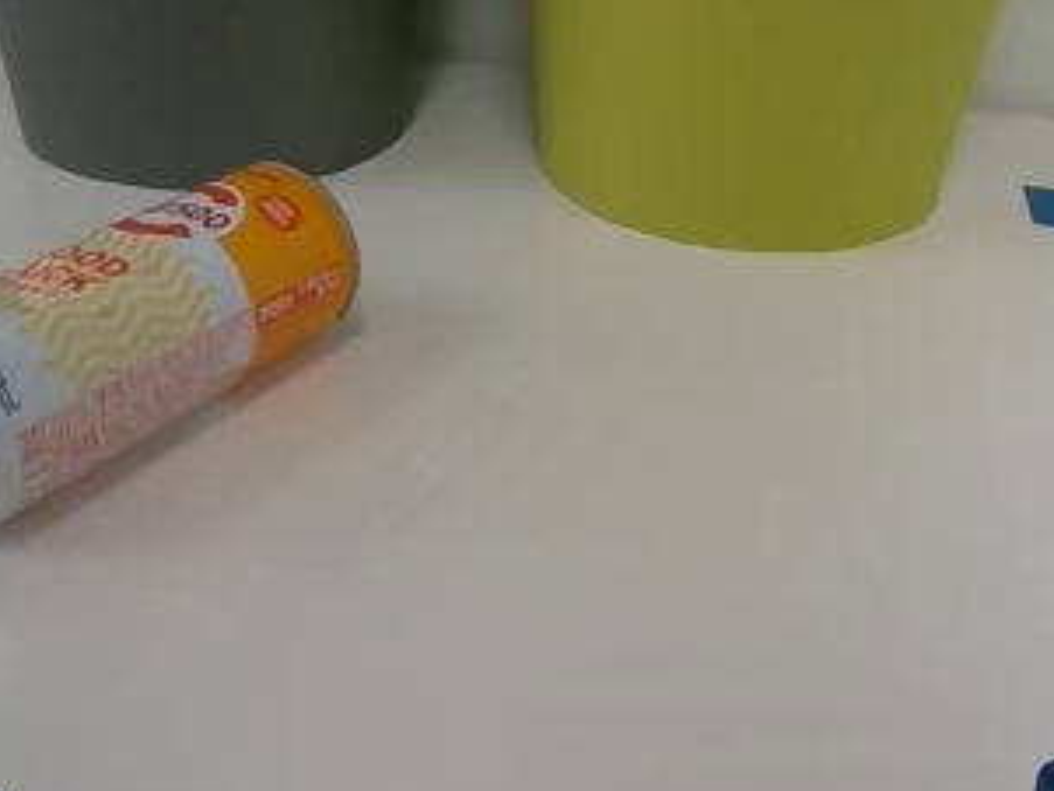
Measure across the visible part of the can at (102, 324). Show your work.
Physical size ≈ 5.1 cm
Endpoints: (62, 249), (158, 428)
Apparent size = √((158 − 62)² + (428 − 249)²) = 203 px
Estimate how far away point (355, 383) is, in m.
0.40
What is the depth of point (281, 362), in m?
0.41
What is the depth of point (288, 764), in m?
0.28
